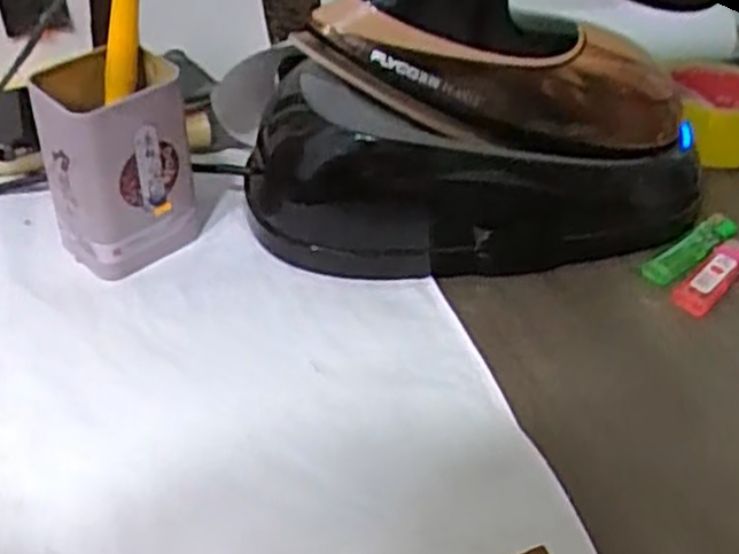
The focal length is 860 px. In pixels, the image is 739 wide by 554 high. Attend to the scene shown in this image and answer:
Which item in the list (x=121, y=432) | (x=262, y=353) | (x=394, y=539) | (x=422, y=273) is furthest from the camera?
(x=422, y=273)

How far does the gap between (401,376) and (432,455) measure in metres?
0.054

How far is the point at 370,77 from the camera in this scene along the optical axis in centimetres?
46.9

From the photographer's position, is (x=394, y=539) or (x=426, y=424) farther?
(x=426, y=424)

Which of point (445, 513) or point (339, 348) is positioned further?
point (339, 348)

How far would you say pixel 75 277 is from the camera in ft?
1.659

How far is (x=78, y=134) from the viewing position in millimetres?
439

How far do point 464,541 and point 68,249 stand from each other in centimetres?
29.2

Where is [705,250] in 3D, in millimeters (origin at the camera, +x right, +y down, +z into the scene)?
(212, -17, 539)

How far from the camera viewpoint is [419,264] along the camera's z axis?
510 millimetres

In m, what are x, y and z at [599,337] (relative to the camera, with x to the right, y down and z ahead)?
(0.132, 0.035, 0.492)

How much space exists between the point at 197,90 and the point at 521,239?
0.831 ft

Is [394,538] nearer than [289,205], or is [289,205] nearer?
[394,538]

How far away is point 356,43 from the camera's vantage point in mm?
464

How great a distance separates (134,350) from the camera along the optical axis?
467 millimetres

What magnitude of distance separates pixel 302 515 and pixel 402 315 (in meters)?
0.141

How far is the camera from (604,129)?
20.12 inches

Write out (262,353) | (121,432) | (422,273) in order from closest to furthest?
1. (121,432)
2. (262,353)
3. (422,273)

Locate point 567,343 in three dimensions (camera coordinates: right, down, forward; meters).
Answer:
(0.113, 0.038, 0.487)

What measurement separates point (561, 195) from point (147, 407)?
0.269 metres

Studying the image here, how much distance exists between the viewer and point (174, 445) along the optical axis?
0.415 m

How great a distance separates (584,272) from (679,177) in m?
0.085

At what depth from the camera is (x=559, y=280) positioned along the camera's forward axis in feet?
1.727
